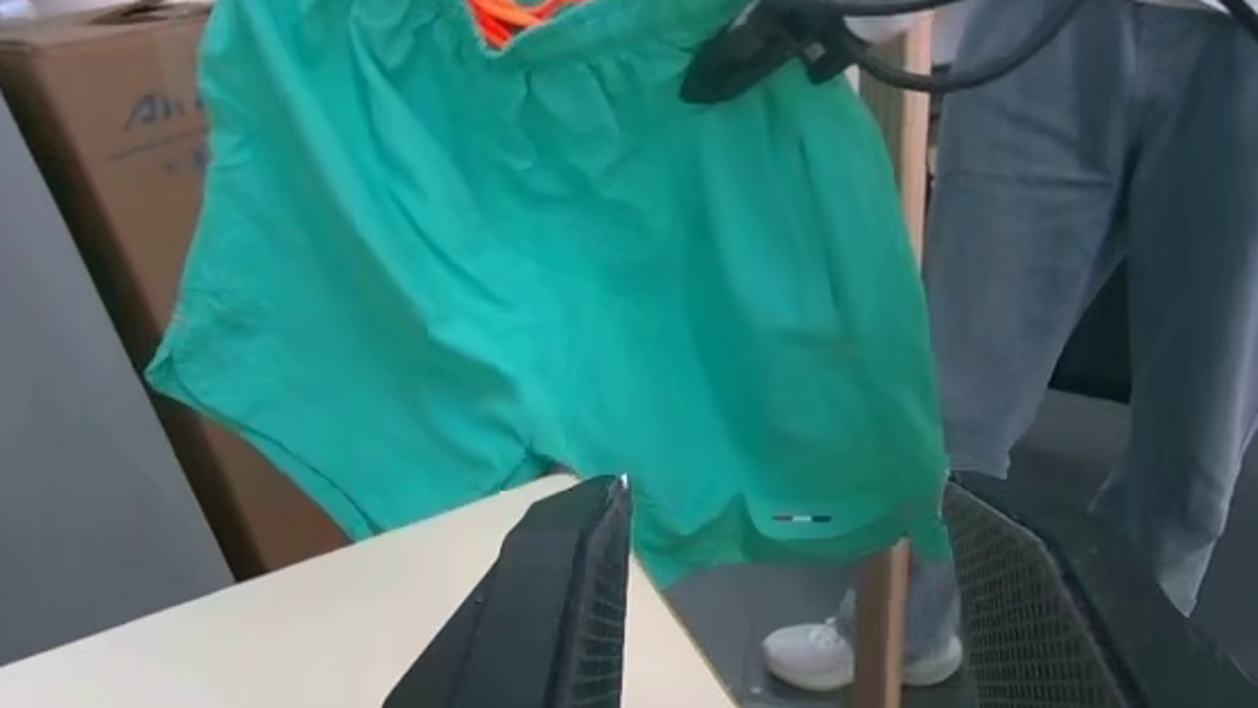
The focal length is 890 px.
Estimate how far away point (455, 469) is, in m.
0.488
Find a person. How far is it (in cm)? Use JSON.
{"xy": [1216, 238], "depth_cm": 74.7}
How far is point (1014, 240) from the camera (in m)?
0.791
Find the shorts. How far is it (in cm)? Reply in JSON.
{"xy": [562, 283], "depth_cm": 48.2}
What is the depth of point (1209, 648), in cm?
6.7
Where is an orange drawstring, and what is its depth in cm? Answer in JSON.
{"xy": [507, 3], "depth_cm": 42.9}
